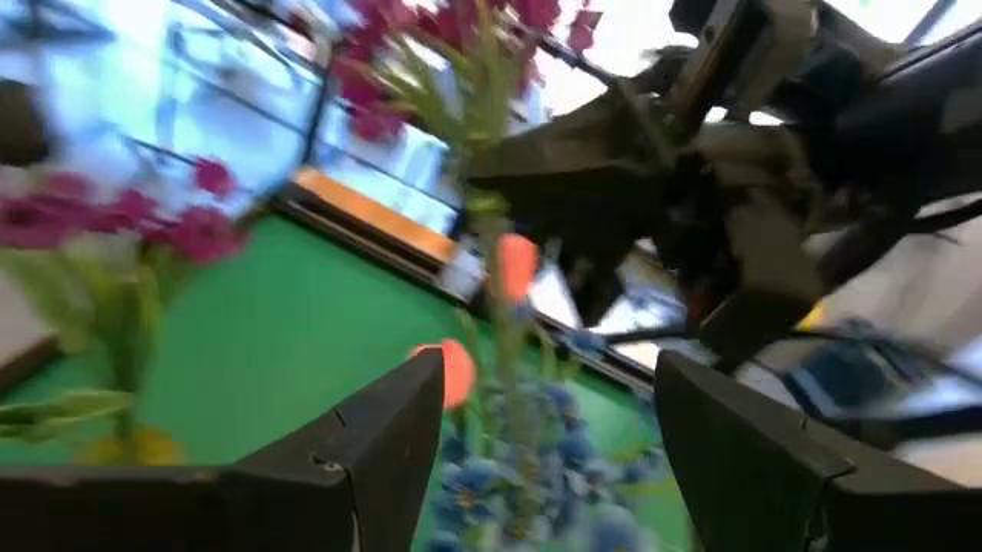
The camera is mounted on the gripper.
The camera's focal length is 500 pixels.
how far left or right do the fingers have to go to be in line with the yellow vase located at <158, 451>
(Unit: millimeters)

left by 255 mm

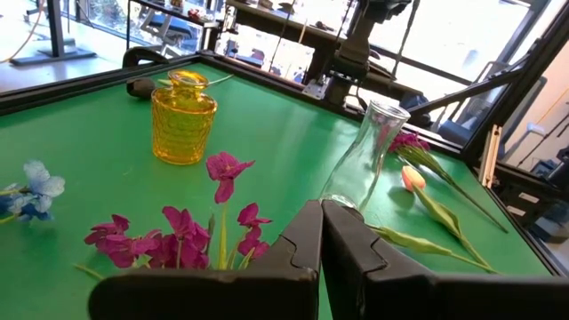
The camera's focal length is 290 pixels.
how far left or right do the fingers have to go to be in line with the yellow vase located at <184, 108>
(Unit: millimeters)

left by 127 mm

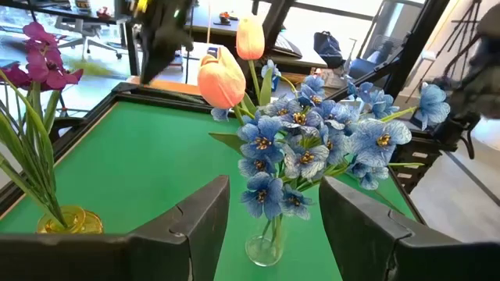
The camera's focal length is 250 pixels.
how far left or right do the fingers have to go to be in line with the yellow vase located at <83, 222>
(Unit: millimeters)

left by 212 mm

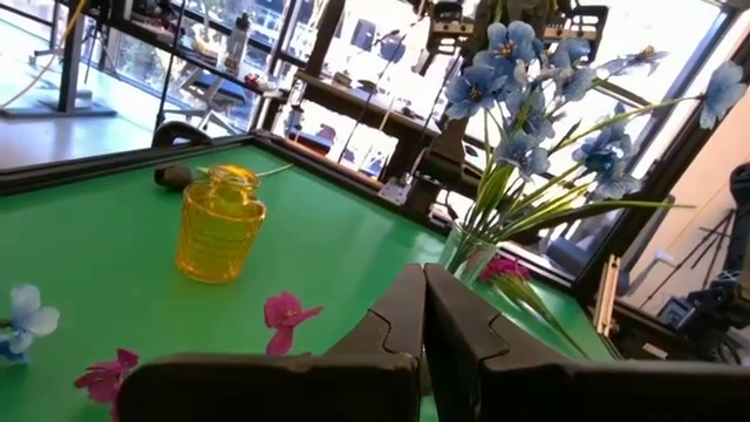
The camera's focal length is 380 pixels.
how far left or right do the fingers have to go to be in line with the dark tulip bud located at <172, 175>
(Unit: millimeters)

left by 265 mm

